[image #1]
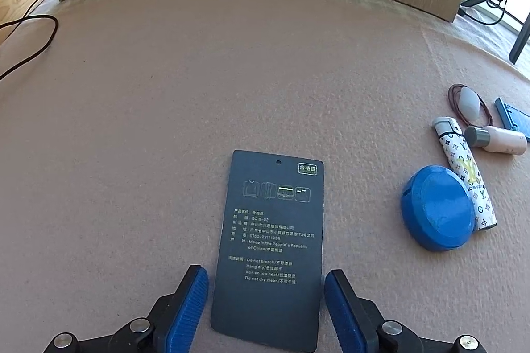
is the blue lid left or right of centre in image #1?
right
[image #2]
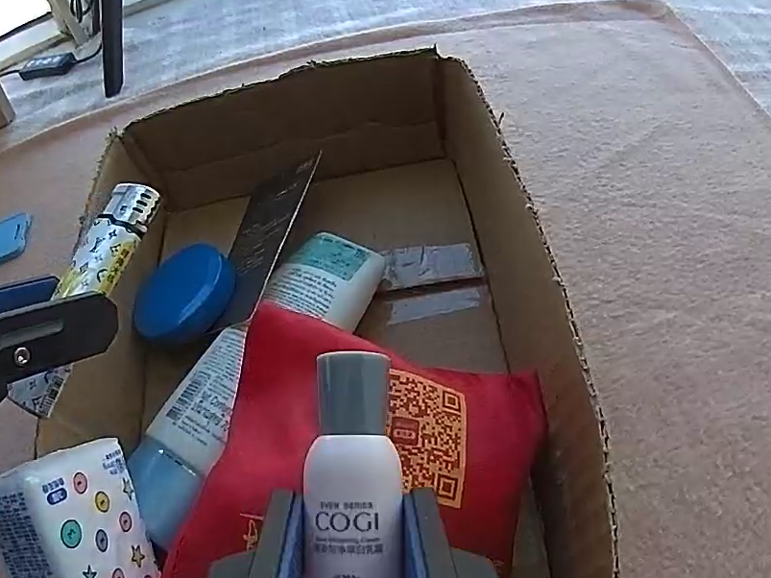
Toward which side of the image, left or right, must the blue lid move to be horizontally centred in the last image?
right
